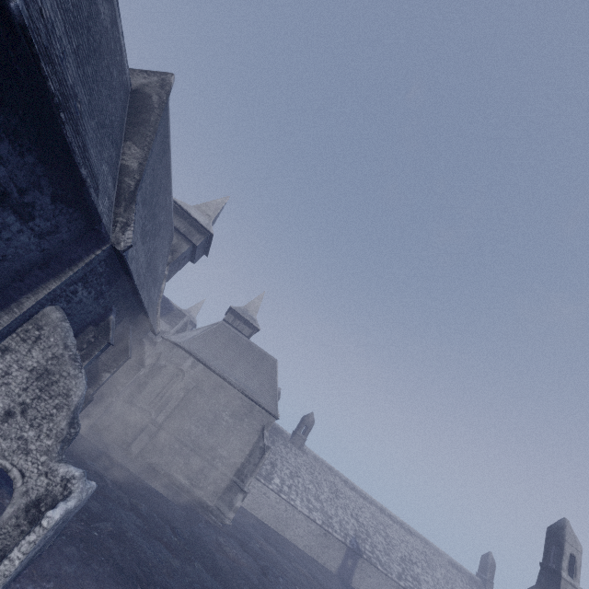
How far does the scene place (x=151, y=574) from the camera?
9.79 meters

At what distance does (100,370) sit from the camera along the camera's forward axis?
48.8ft

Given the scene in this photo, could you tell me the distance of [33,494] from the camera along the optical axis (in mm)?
6863

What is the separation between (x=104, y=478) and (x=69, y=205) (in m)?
13.4

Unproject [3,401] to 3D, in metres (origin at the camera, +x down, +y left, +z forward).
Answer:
(2.66, 7.22, 7.30)

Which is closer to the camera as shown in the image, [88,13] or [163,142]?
[88,13]

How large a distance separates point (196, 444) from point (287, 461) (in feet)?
61.1

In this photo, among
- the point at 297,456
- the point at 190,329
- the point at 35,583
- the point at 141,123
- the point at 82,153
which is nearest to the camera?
the point at 82,153

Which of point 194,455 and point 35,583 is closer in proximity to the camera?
point 35,583

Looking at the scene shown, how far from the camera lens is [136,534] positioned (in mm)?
11477

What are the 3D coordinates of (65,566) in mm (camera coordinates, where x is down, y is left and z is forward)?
(7070, 5946, 7656)

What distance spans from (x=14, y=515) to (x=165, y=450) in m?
16.1

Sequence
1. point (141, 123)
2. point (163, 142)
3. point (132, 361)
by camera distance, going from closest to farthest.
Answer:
point (141, 123) < point (163, 142) < point (132, 361)

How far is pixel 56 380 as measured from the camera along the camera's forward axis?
25.4ft

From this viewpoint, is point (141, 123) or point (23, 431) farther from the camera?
point (141, 123)

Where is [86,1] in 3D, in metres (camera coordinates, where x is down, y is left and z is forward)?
(-6.07, 4.32, 6.10)

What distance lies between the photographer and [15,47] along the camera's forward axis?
4332 millimetres

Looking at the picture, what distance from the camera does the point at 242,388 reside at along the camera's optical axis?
78.8 ft

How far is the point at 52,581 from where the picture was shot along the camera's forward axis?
22.9ft

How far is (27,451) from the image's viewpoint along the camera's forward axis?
7094 mm

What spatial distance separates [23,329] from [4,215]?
11.3 feet

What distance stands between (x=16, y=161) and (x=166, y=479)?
21.7m

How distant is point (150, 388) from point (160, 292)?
770cm
